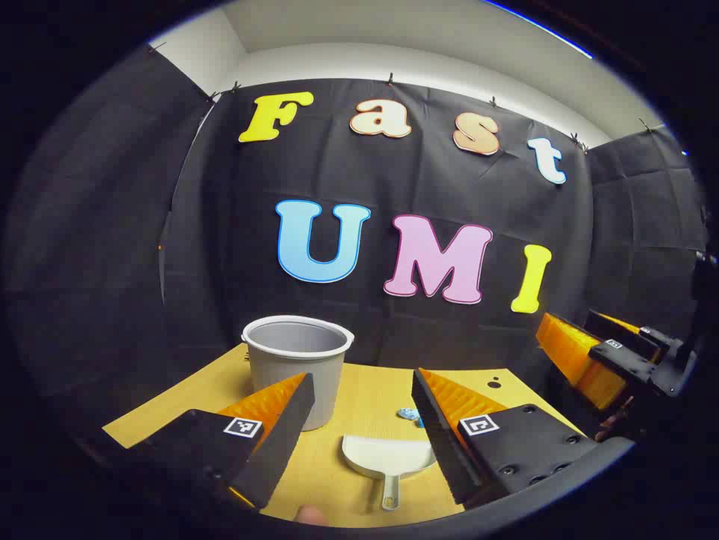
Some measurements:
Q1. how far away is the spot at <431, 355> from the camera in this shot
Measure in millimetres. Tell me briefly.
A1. The distance between the lens and the spot at <431, 355> is 855 millimetres.

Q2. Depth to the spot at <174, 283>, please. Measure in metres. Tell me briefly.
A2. From the viewpoint of this photo, the spot at <174, 283> is 0.865 metres away.

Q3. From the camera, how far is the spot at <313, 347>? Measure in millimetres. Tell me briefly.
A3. From the lens, the spot at <313, 347> is about 576 millimetres away.

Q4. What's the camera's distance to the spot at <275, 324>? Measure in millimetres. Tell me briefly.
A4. From where the picture was taken, the spot at <275, 324> is about 553 millimetres away.

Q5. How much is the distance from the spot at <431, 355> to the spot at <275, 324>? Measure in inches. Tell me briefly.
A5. The Euclidean distance from the spot at <431, 355> to the spot at <275, 324> measures 24.4 inches.

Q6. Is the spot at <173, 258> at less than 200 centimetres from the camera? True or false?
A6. true

